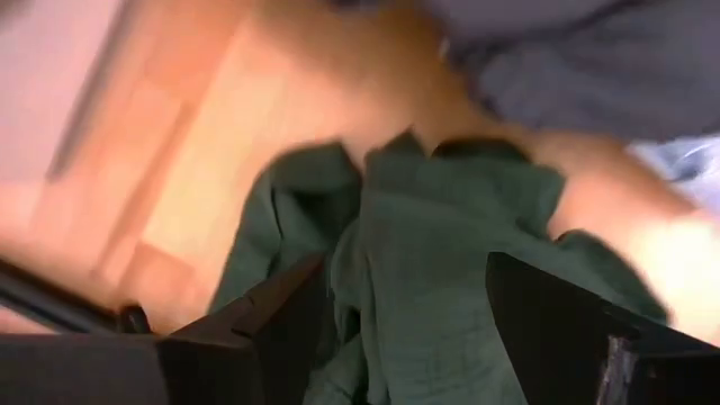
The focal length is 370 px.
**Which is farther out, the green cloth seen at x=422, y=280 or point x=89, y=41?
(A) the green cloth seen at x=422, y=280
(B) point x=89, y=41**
(B)

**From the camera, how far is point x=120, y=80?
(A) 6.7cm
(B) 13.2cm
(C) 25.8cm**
(C)

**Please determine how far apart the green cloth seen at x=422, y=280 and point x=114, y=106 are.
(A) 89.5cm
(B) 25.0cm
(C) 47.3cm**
(B)

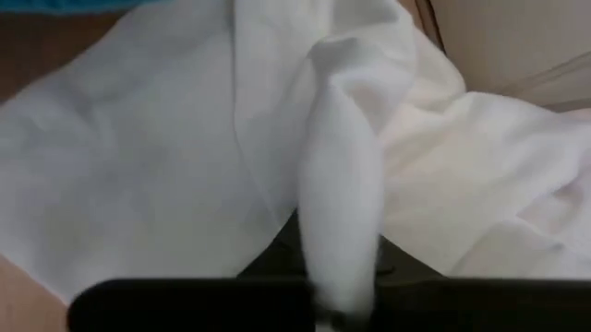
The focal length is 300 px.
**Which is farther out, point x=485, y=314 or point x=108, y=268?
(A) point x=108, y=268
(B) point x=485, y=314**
(A)

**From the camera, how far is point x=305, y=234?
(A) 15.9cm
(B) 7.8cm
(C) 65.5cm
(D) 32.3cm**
(B)

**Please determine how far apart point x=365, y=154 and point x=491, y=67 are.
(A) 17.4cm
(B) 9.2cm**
(B)

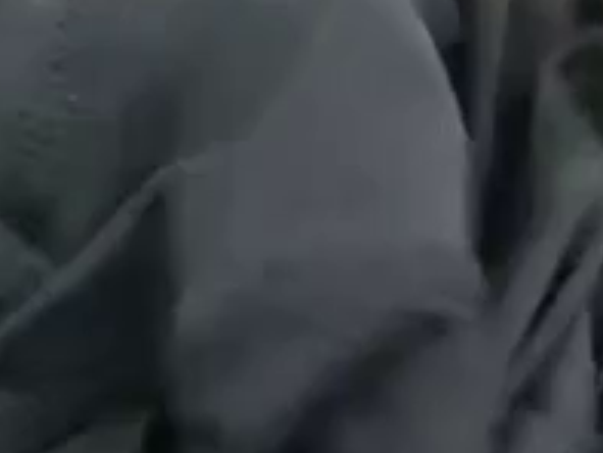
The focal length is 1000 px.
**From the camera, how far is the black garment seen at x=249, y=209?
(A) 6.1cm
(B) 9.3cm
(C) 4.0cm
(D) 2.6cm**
(B)

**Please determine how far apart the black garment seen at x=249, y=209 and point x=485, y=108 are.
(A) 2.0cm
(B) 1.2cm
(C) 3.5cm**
(C)

